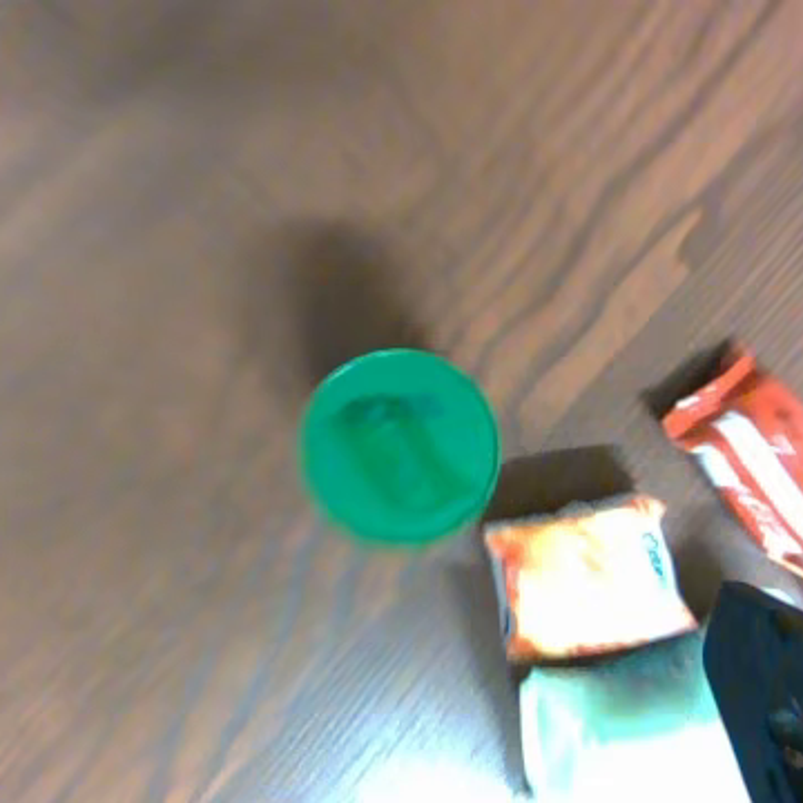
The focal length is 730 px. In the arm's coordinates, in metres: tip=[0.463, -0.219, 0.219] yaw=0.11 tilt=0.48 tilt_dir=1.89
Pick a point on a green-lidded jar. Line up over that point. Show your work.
Green-lidded jar: at (400, 444)
Spot straight below the gripper: (371, 522)
Offset right in the image: about 0.010 m
Offset up in the image: about 0.026 m
Image right, in the arm's axes = (cos(yaw), sin(yaw)) = (cos(0.11), sin(0.11)) = (0.994, 0.110)
Image up, in the arm's axes = (-sin(yaw), cos(yaw)) = (-0.110, 0.994)
Move = offset right * image right + offset up * image up = 0.010 * (0.994, 0.110) + 0.026 * (-0.110, 0.994) = (0.007, 0.027) m
New position = tip + move = (0.463, -0.219) + (0.007, 0.027) = (0.470, -0.192) m
Length of the move = sqrt(0.007^2 + 0.027^2) = 0.028 m
Lined up before moving (within 0.02 m)? 0.028 >= 0.02, so no
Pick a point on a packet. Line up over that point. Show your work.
Packet: at (741, 424)
Spot straight below the gripper: (371, 522)
Offset right in the image: about 0.148 m
Offset up in the image: about 0.034 m
Image right, in the arm's axes = (cos(yaw), sin(yaw)) = (cos(0.11), sin(0.11)) = (0.994, 0.110)
Image up, in the arm's axes = (-sin(yaw), cos(yaw)) = (-0.110, 0.994)
Move = offset right * image right + offset up * image up = 0.148 * (0.994, 0.110) + 0.034 * (-0.110, 0.994) = (0.143, 0.050) m
New position = tip + move = (0.463, -0.219) + (0.143, 0.050) = (0.606, -0.169) m
Length of the move = sqrt(0.143^2 + 0.050^2) = 0.151 m
Lined up before moving (within 0.02 m)? 0.151 >= 0.02, so no
